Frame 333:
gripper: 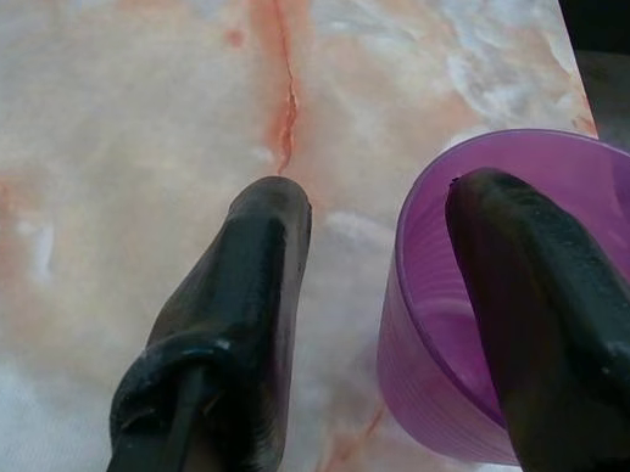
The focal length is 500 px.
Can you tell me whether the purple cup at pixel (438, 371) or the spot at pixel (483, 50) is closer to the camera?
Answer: The purple cup at pixel (438, 371) is the nearer one.
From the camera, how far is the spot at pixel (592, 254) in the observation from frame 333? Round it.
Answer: I'd say 6 centimetres.
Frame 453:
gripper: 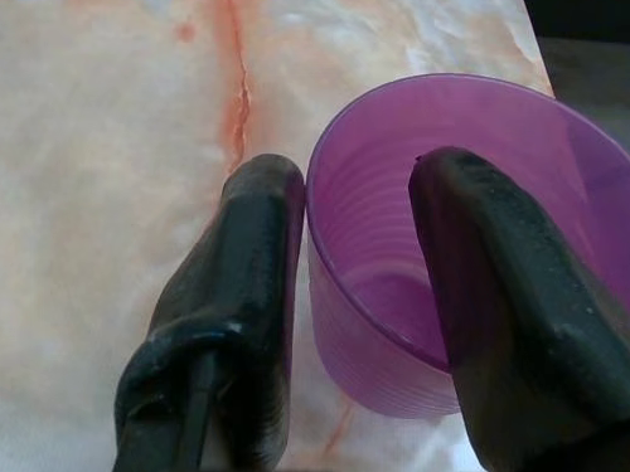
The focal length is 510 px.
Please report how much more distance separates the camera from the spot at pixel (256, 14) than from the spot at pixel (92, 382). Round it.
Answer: The gap is 11 centimetres.
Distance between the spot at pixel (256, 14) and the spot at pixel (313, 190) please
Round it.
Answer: About 18 centimetres, straight-line.
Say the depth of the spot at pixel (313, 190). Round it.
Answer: The depth is 11 centimetres.
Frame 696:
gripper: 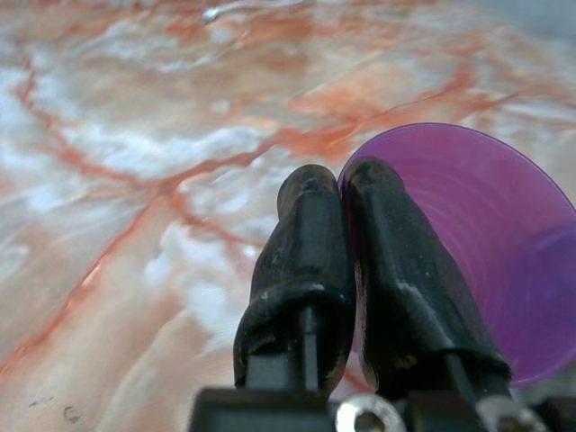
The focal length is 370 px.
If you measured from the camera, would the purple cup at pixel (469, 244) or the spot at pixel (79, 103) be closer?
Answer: That's the purple cup at pixel (469, 244).
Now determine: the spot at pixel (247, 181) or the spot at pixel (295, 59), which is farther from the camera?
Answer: The spot at pixel (295, 59) is further.
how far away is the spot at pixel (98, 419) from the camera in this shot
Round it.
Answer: Roughly 14 centimetres.
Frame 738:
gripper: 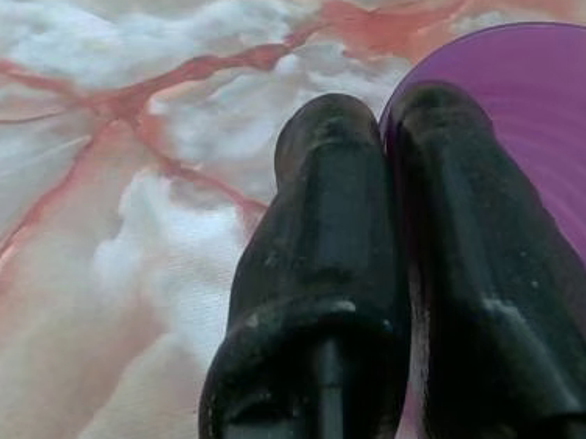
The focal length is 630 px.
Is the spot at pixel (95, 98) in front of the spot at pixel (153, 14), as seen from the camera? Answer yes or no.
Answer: Yes
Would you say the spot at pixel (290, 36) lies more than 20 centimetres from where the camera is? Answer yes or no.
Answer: Yes
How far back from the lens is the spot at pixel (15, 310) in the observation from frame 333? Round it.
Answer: 16 centimetres or so.
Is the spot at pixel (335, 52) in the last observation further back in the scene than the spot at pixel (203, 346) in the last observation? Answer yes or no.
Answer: Yes
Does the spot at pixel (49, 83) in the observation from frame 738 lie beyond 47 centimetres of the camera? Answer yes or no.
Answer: No
